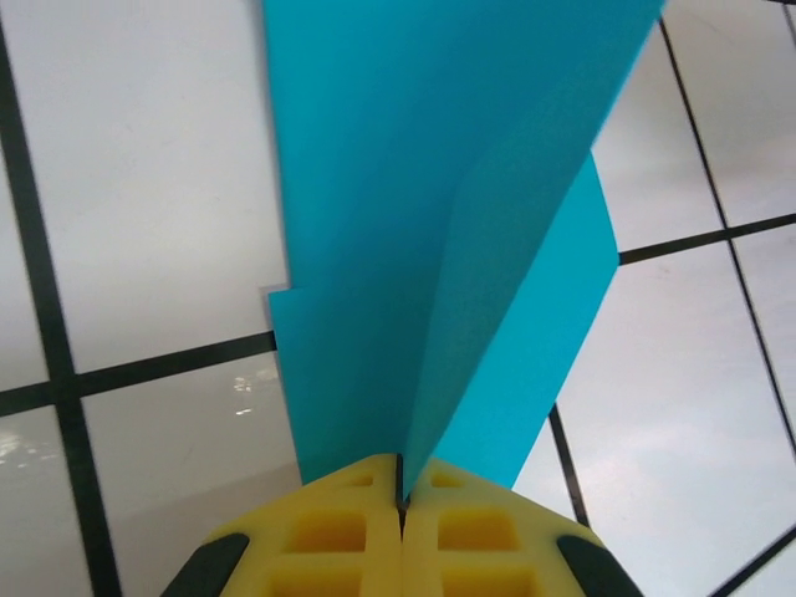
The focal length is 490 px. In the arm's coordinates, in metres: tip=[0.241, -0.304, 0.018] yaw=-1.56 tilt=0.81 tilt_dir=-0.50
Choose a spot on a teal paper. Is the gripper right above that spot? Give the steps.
Teal paper: at (438, 121)
Going straight down, the gripper lands at: (381, 475)
Gap right in the picture ~ 0.014 m
Gap up in the picture ~ 0.084 m
Picture right, in the arm's axes = (cos(yaw), sin(yaw)) = (cos(-1.56), sin(-1.56)) = (0.011, -1.000)
Picture up, in the arm's axes = (-sin(yaw), cos(yaw)) = (1.000, 0.011)
Move = gap right * picture right + gap up * picture up = 0.014 * (0.011, -1.000) + 0.084 * (1.000, 0.011) = (0.084, -0.013) m
Target = tip + move = (0.241, -0.304) + (0.084, -0.013) = (0.325, -0.317) m
Length of the move = sqrt(0.084**2 + (-0.013)**2) = 0.085 m
Lined up (within 0.02 m)? 0.085 >= 0.02, so no
